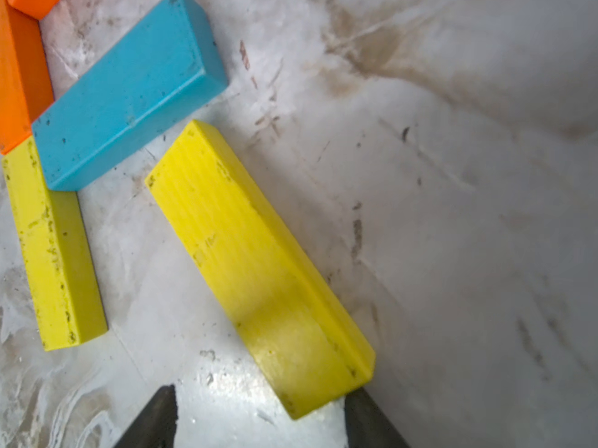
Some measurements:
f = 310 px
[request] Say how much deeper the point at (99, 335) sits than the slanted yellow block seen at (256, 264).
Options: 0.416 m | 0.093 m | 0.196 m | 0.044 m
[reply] 0.044 m
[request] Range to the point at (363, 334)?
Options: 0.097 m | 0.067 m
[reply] 0.097 m
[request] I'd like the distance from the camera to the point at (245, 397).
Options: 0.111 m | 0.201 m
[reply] 0.111 m
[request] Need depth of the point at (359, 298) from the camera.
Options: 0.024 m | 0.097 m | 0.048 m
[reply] 0.097 m
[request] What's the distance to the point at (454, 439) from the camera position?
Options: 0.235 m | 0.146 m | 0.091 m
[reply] 0.091 m
